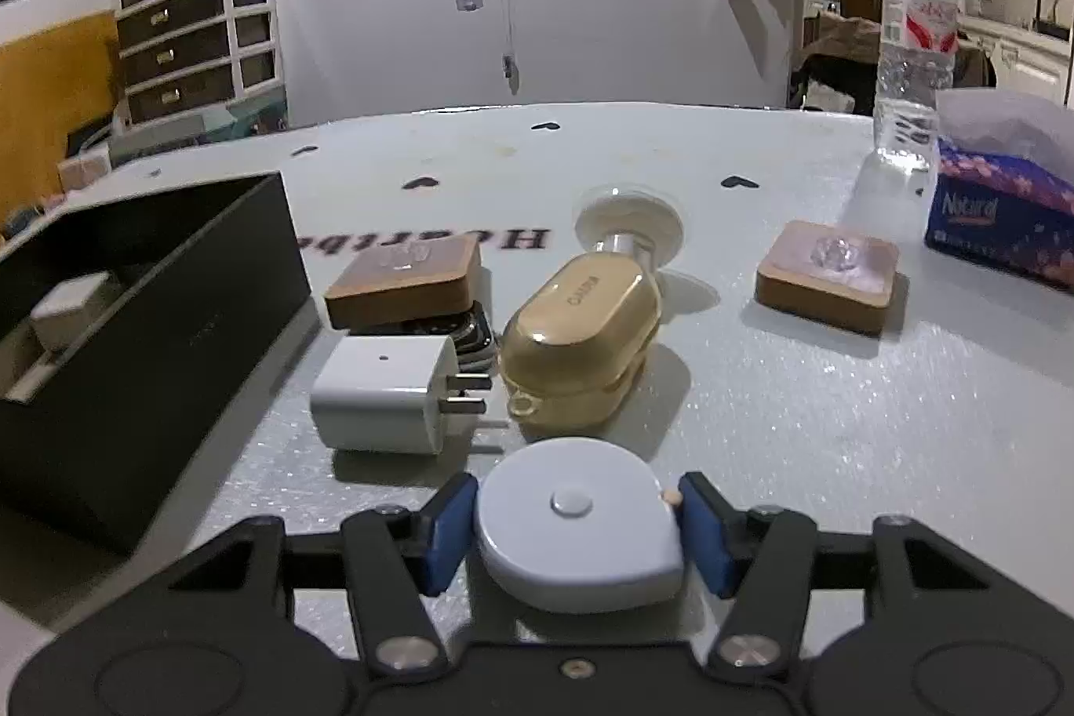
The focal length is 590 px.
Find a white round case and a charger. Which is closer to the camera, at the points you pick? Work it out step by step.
White round case: at (580, 532), depth ≈ 11.8 cm
Charger: at (387, 397), depth ≈ 17.3 cm
Compare the depths: 11.8 < 17.3
Closer: white round case
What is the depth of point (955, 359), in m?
0.216
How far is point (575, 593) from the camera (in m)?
0.109
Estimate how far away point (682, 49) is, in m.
1.057
